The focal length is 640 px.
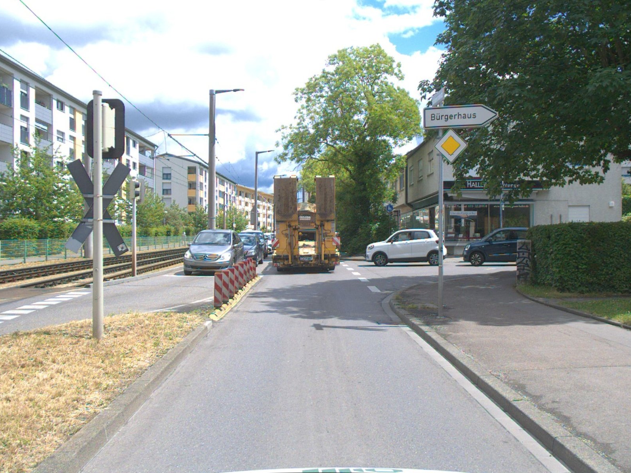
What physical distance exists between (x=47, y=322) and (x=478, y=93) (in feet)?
35.4

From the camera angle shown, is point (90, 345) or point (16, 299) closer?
point (90, 345)

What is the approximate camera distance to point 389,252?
28.1 m

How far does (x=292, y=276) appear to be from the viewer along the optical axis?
2282cm

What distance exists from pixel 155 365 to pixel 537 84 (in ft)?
33.8

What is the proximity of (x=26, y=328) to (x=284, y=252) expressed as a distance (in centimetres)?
1395

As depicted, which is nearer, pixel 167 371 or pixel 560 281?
pixel 167 371

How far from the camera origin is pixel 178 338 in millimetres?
8368

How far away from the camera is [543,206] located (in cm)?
3501

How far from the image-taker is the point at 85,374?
246 inches

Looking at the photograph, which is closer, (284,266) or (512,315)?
(512,315)

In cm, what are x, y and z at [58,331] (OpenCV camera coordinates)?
(-346, 121, 859)

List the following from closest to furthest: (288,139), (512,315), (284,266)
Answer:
(512,315) → (284,266) → (288,139)

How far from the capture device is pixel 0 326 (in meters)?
9.97

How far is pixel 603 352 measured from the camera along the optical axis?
7.40 meters

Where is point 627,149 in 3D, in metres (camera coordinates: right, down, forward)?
(8.38, -2.22, 17.04)

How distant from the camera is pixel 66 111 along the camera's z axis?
6049 cm

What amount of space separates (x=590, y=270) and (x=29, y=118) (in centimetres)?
5016

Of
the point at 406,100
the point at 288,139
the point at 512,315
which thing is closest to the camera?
the point at 512,315

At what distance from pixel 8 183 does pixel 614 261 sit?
123 ft

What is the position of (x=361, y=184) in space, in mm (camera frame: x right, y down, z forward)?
(2896, -3179, 40488)

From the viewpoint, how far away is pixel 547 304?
40.2 ft

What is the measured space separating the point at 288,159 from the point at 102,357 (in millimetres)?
38675
